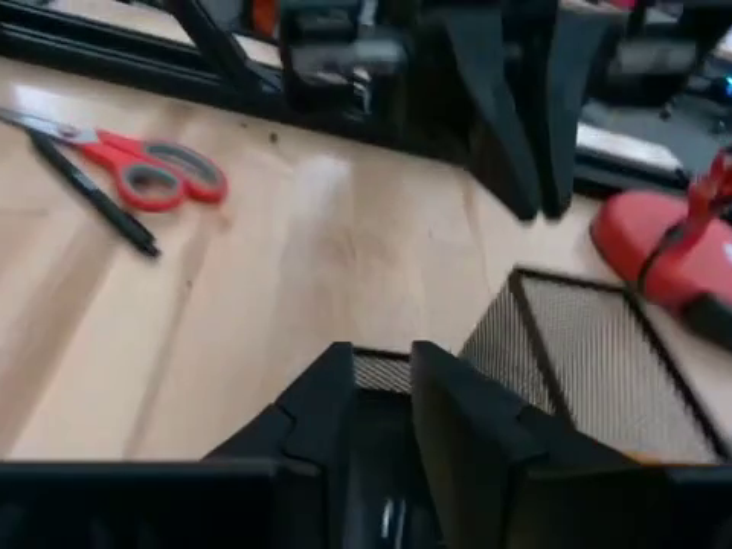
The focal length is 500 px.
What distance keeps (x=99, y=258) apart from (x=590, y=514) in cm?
26.6

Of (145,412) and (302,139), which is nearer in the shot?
(145,412)

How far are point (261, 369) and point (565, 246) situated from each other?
0.267 m

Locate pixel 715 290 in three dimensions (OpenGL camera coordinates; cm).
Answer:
(24.5, -1.1, -36.2)

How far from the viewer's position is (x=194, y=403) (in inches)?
8.40

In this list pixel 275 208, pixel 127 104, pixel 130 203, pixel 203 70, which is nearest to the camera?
pixel 130 203

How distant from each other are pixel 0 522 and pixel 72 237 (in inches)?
10.40

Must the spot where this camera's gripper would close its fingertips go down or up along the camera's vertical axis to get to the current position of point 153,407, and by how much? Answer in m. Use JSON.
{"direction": "down", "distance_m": 0.039}

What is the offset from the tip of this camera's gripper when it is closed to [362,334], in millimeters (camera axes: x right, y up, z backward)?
(-5, -14, -160)

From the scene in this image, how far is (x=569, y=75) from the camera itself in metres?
0.191

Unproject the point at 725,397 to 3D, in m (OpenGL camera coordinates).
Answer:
(0.223, -0.077, -0.321)

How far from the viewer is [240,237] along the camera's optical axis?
0.970 ft

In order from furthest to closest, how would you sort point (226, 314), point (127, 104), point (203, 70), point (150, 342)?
point (203, 70), point (127, 104), point (226, 314), point (150, 342)

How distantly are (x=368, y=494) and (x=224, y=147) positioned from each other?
26.2 cm

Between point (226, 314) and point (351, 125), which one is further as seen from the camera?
point (351, 125)

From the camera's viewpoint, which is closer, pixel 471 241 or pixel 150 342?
pixel 150 342

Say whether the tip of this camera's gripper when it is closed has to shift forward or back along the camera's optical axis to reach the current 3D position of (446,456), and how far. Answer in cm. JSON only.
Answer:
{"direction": "back", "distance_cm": 2.8}

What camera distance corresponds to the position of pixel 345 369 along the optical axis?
0.087 metres

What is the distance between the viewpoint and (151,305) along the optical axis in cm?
24.2

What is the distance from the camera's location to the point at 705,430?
161 mm

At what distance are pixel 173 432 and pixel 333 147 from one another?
0.871 feet

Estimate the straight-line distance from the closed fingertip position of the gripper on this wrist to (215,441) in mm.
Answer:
127

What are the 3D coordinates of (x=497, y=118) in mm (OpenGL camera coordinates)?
(47, 57, -182)

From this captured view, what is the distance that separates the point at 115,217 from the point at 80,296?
0.186 ft

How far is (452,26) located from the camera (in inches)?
7.45

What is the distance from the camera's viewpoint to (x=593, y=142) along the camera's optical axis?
0.528m

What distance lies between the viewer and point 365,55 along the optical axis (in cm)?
21.5
